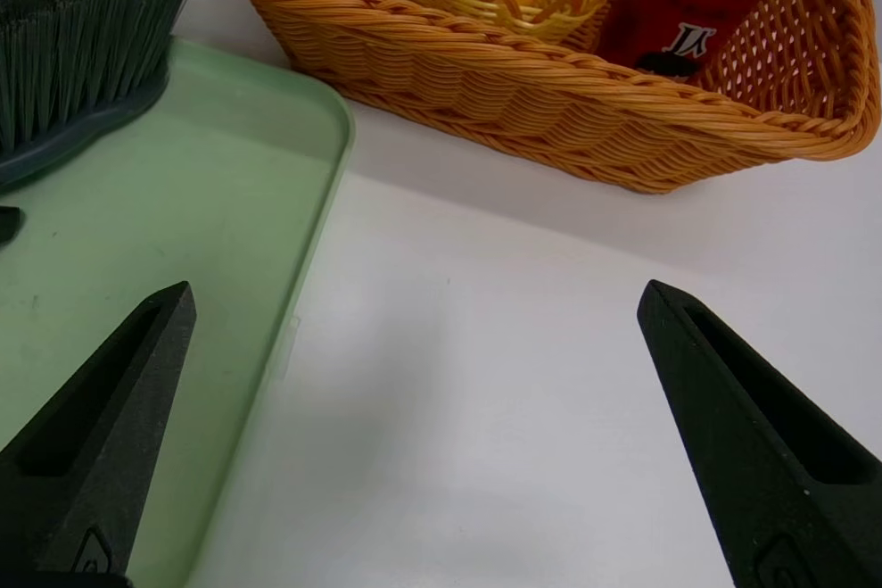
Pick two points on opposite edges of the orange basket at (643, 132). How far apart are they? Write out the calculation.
Physical span ≈ 23.9 cm
Edge pixels: (348, 96), (879, 96)
Span in the image = 879 - 348 = 531 px
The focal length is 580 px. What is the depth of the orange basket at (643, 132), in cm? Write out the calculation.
Distance = focal length * physical span / span in the image = 580 * 23.9 / 531 = 26.1 cm
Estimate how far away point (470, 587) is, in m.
0.228
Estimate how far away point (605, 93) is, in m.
0.228
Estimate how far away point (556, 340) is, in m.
0.275
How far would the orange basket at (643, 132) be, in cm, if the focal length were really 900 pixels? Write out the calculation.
Distance = focal length * physical span / span in the image = 900 * 23.9 / 531 = 40.5 cm
